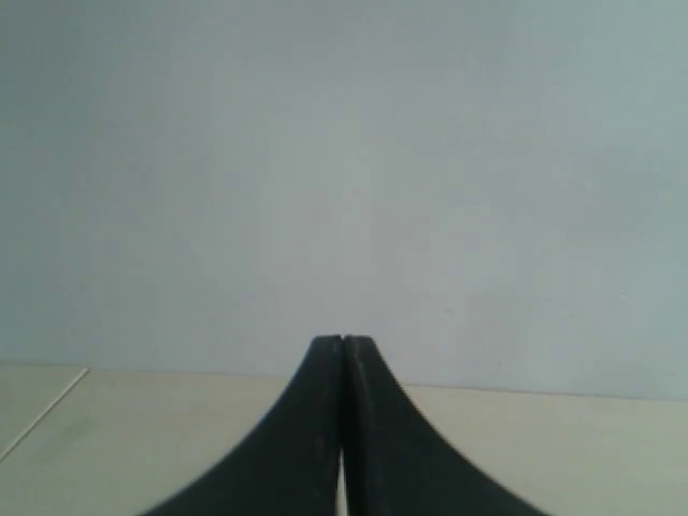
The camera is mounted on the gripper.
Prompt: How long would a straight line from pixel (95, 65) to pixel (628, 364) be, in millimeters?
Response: 792 millimetres

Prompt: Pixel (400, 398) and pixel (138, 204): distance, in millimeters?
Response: 655 millimetres

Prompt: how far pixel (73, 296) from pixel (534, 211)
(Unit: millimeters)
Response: 624 millimetres

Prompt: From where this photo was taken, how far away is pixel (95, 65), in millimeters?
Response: 621 millimetres

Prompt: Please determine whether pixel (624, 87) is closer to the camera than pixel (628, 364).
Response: yes

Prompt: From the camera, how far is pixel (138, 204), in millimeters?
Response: 682 millimetres

